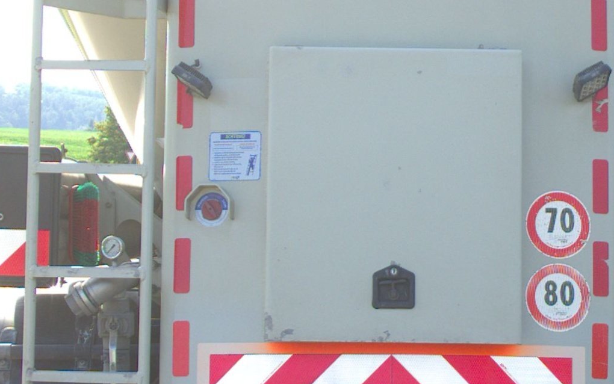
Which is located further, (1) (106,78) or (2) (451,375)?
(1) (106,78)

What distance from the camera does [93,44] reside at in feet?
23.1

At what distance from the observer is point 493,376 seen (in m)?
5.83

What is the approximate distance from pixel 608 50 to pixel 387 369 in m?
1.14

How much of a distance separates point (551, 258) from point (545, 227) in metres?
0.12

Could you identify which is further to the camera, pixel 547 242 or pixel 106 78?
pixel 106 78

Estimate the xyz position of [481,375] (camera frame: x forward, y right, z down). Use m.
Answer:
(5.85, 0.50, 0.52)

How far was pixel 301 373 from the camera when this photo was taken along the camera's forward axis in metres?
5.88

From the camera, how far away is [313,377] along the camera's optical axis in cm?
583

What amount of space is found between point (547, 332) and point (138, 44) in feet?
6.16

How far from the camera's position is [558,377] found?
587 cm

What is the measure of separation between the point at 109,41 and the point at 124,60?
745 millimetres

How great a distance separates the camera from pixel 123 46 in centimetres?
711

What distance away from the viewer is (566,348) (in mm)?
5911

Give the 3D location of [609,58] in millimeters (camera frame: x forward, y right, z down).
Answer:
(6029, 886, -391)

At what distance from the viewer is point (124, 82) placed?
7116mm

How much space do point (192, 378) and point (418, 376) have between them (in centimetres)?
65

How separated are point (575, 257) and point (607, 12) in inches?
28.6

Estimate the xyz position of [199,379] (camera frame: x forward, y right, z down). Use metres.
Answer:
(5.94, -0.31, 0.54)

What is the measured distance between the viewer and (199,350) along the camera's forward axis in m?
5.96
